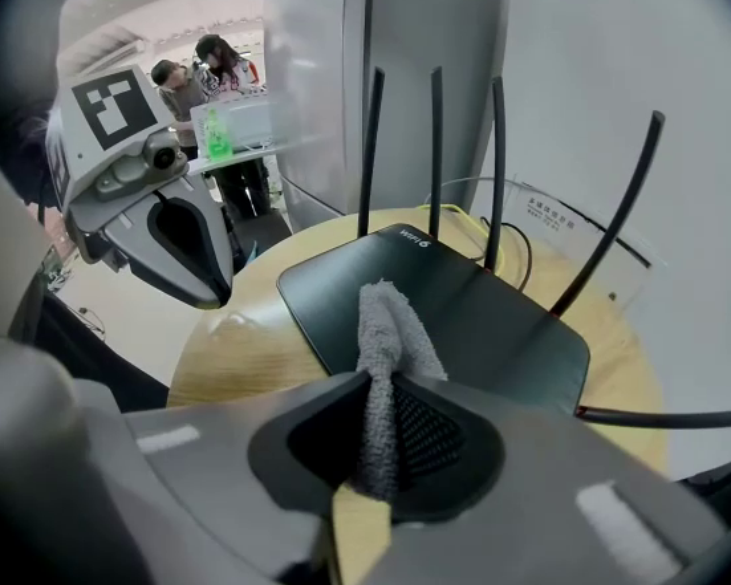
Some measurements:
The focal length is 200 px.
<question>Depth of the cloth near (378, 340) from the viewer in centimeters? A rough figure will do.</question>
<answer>about 11cm</answer>
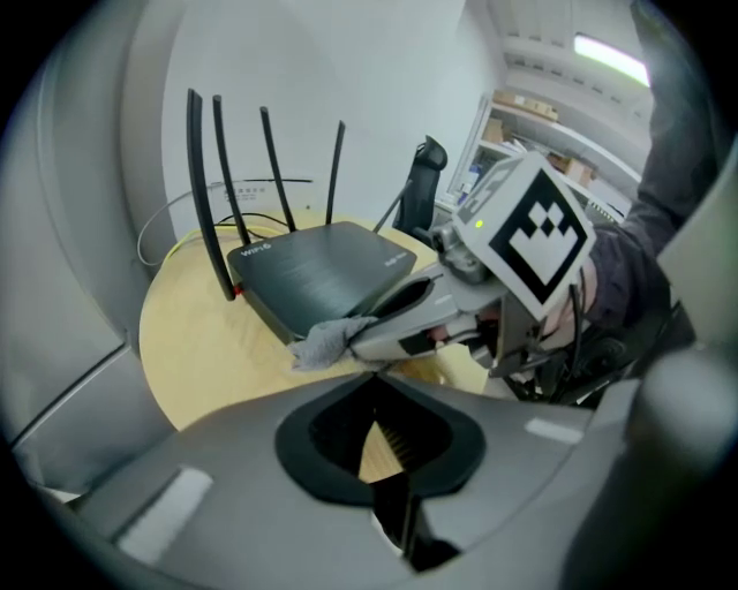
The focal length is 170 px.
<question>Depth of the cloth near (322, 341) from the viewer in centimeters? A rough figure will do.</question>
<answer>about 13cm</answer>
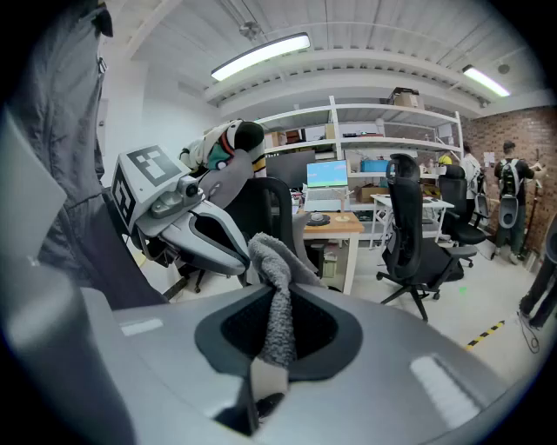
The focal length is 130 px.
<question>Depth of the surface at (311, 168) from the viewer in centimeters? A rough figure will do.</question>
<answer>about 117cm</answer>
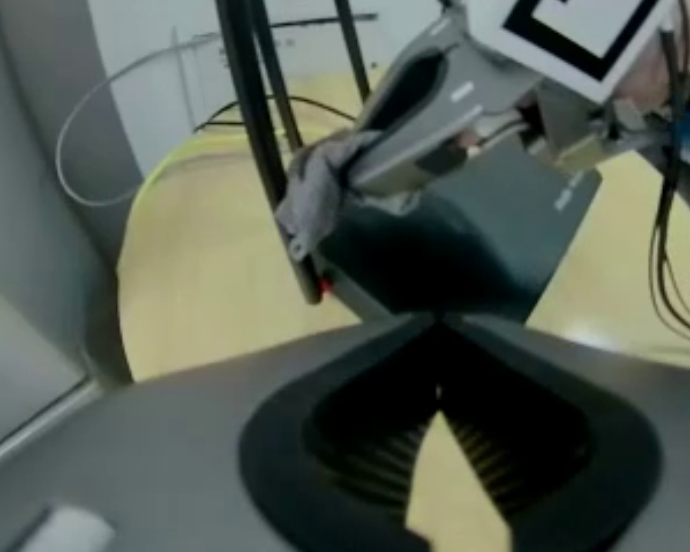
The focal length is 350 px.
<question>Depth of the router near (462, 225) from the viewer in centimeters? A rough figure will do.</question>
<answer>about 23cm</answer>
